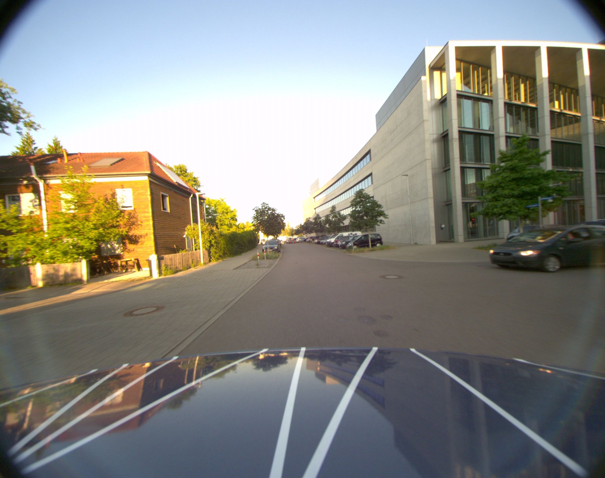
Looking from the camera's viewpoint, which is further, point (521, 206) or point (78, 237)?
point (521, 206)

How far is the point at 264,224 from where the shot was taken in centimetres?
1790

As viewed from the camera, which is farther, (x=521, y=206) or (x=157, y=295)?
(x=521, y=206)

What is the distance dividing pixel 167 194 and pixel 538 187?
23.2 metres

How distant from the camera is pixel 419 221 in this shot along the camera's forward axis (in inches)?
818

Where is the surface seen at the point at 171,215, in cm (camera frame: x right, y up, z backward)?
(-975, 194, -1572)

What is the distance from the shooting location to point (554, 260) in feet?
22.5

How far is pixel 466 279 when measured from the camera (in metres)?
7.01

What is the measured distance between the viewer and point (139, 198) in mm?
13162

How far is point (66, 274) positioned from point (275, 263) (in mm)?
9931

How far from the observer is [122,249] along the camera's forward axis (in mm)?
13150

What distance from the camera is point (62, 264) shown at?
985 cm

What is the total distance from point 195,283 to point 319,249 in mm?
19650

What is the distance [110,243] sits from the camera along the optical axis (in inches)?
438

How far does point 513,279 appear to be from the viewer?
6790 millimetres

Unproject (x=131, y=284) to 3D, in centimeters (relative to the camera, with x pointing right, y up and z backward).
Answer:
(-747, -188, -924)

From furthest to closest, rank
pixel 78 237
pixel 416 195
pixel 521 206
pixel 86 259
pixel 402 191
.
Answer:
1. pixel 402 191
2. pixel 416 195
3. pixel 521 206
4. pixel 86 259
5. pixel 78 237

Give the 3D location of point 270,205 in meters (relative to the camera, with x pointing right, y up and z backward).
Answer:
(-3.02, 3.18, -19.15)

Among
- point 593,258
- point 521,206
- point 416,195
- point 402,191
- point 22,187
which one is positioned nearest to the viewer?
point 593,258

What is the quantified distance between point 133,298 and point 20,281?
23.2 feet

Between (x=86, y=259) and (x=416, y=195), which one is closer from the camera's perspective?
(x=86, y=259)

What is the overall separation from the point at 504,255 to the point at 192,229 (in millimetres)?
17477

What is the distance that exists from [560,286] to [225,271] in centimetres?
1262
